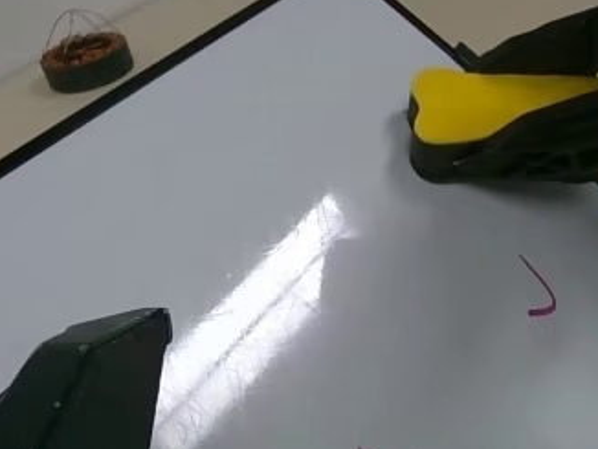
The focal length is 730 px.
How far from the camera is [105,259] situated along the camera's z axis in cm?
19.7

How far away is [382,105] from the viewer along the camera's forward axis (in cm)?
26.2

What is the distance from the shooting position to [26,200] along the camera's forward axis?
0.655 ft

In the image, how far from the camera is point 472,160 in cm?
24.8

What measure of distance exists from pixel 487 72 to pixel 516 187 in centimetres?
4.5

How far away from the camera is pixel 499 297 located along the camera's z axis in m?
0.228

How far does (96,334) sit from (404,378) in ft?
0.433

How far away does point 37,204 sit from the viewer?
0.200 meters

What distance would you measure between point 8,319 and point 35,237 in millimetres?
26

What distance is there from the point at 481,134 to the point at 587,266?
60 mm

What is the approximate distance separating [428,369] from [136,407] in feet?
0.428

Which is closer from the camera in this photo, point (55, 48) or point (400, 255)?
point (400, 255)

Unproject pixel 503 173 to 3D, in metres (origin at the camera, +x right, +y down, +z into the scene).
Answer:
(0.072, -0.018, 0.251)

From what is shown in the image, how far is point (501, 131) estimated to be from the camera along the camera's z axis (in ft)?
0.804

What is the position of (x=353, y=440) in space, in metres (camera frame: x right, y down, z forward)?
(0.014, 0.057, 0.187)

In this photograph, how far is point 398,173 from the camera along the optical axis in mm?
246

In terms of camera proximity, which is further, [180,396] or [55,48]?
[55,48]

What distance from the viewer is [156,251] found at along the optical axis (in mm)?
203

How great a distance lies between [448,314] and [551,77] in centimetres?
10.3

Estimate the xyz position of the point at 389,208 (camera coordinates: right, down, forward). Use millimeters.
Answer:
(30, -5, 236)

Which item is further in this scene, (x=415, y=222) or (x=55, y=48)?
(x=55, y=48)
